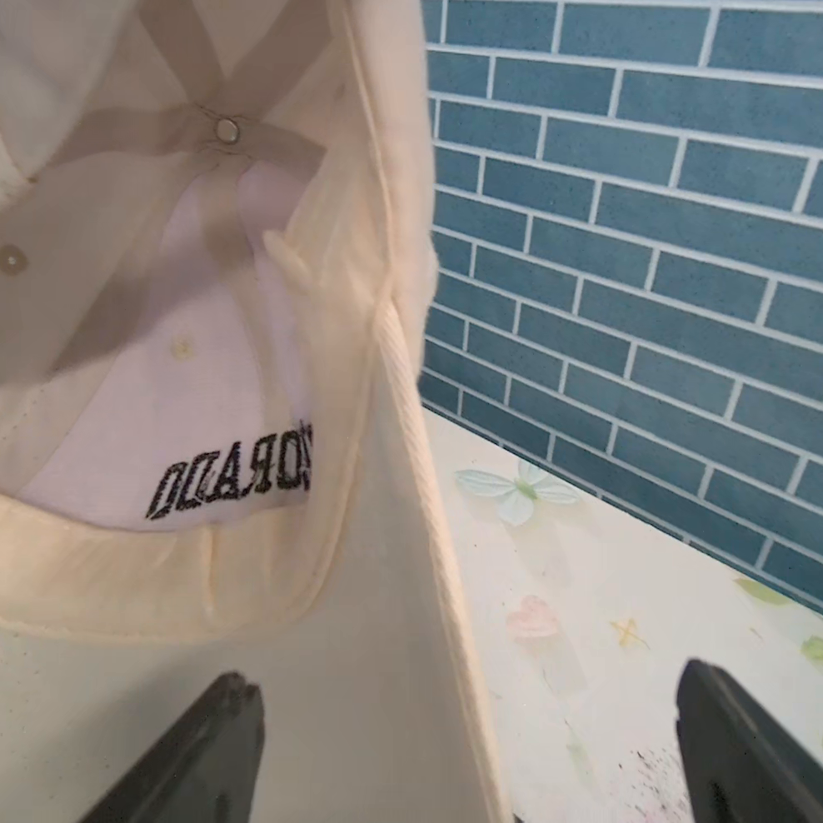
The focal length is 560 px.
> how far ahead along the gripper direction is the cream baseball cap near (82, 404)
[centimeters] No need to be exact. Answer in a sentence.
The approach depth from the fingertips to the cream baseball cap near (82, 404) is about 9 centimeters.
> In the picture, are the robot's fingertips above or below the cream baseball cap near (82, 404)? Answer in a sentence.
In the picture, the robot's fingertips are below the cream baseball cap near (82, 404).
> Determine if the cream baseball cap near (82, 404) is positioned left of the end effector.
Yes.
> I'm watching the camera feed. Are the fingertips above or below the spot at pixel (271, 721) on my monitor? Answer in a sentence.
In the frame, the fingertips are above the spot at pixel (271, 721).
